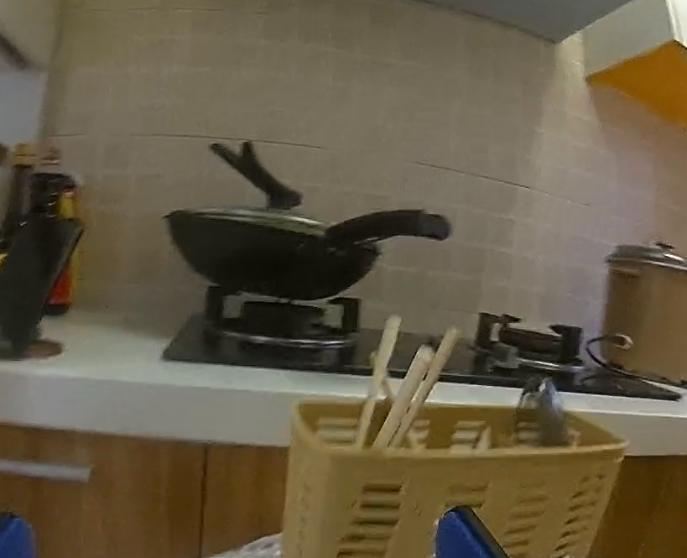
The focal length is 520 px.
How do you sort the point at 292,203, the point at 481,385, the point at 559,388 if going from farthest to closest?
the point at 292,203, the point at 559,388, the point at 481,385

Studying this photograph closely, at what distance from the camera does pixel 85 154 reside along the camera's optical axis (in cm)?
92.7

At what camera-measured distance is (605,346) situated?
0.962 meters

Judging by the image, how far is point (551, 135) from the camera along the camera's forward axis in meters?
1.151

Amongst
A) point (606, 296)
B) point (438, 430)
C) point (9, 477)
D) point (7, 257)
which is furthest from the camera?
point (606, 296)

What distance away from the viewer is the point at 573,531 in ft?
0.805

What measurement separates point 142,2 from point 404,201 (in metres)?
0.702

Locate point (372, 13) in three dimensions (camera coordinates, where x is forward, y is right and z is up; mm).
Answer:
(1052, 92, 595)

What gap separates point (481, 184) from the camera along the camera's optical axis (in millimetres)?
1111

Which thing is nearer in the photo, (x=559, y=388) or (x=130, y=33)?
(x=559, y=388)

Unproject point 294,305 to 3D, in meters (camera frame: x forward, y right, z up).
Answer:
(0.736, -0.069, -0.038)

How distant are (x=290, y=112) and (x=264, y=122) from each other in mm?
57

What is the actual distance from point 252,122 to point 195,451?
0.749 meters

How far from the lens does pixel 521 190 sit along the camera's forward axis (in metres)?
1.134

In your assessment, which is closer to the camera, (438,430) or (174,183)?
(438,430)

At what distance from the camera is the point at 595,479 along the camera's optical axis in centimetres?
24.3

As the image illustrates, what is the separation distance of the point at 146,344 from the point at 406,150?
708 millimetres

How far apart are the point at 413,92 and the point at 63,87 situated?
0.733 m

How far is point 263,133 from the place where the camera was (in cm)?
100.6

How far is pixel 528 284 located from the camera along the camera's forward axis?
114.4 centimetres

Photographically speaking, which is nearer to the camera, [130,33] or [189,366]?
[189,366]

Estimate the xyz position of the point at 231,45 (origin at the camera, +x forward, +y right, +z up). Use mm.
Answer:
(986, -207, 495)

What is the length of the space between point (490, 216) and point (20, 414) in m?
0.994
